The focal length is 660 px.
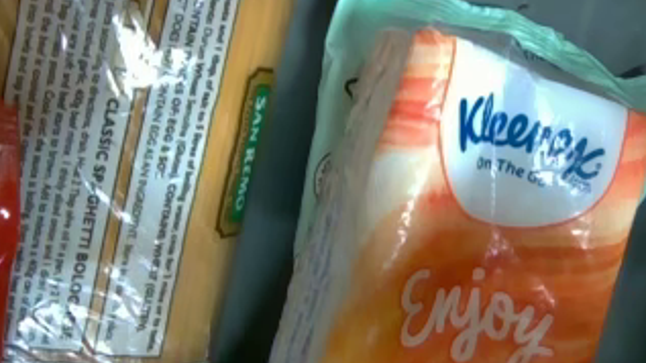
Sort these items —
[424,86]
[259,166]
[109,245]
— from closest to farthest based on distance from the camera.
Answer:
[424,86] → [109,245] → [259,166]

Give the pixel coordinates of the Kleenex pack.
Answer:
(469, 272)

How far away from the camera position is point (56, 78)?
11.6 centimetres

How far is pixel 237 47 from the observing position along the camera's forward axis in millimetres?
124

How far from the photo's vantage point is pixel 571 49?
14.0 centimetres

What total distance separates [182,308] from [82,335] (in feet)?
0.059

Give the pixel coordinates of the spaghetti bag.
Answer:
(123,68)

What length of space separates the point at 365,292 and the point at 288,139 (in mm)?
51

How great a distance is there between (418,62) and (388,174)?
18 mm

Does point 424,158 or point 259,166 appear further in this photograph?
point 259,166

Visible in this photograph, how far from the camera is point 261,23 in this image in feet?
0.410

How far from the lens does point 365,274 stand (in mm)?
105

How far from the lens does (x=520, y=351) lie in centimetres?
11.0

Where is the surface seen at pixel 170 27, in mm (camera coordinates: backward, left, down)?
(-118, 26, -27)

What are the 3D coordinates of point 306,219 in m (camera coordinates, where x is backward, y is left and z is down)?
(-0.129, 0.003, 0.007)

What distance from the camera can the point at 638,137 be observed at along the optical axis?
0.110 m

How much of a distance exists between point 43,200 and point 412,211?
0.208ft

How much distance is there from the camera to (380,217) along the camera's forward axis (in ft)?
0.346
